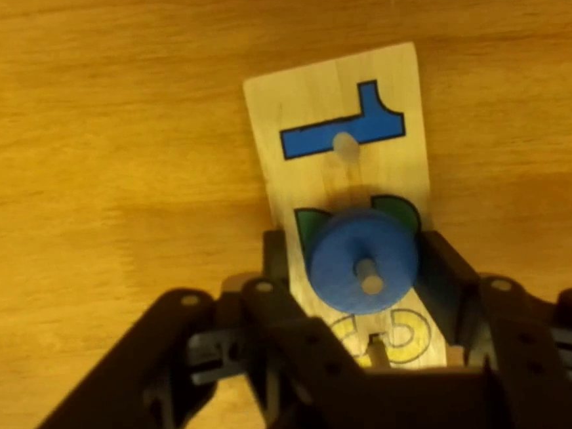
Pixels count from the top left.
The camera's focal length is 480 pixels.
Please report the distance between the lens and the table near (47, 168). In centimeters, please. 16
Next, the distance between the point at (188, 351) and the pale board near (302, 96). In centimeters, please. 9
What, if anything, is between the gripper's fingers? A round blue piece with a peg through its middle is between the gripper's fingers.
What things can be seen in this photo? A dark gripper, a round blue piece, and a pale wooden board with pegs and painted numbers on a wooden surface.
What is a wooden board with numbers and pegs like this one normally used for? Learning to count and stack
